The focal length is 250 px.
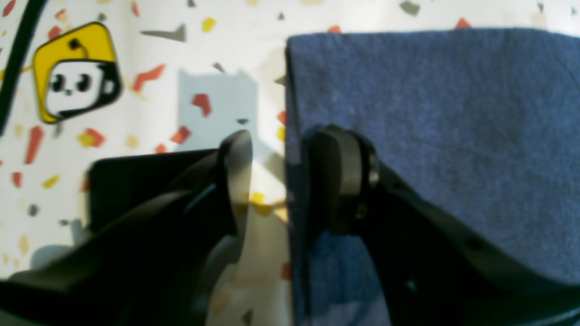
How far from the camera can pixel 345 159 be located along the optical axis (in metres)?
0.082

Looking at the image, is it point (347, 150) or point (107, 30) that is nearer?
point (347, 150)

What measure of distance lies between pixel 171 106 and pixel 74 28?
0.073m

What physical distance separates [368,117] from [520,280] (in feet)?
0.290

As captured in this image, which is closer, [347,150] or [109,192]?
[347,150]

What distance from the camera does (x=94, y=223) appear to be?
12.0 centimetres

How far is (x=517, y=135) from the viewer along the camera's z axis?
118 millimetres

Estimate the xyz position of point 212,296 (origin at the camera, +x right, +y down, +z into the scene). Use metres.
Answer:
(-0.039, 0.062, 0.117)

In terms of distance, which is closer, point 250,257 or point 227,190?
point 227,190

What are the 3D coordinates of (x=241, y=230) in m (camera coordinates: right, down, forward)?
(-0.023, 0.027, 0.104)

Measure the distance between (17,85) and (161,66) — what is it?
83 millimetres

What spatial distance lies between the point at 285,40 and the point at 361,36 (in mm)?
39

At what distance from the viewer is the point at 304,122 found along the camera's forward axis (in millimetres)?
122

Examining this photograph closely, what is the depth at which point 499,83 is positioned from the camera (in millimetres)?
120

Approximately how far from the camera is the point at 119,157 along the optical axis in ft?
0.402

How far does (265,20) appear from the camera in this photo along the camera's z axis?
0.127 m

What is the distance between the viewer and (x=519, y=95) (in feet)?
0.389

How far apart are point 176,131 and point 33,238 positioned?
0.094 meters

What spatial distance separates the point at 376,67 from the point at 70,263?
0.133 metres

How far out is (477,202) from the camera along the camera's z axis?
0.116 m

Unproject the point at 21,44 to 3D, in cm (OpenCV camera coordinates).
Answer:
(-15.2, -6.8, 13.3)
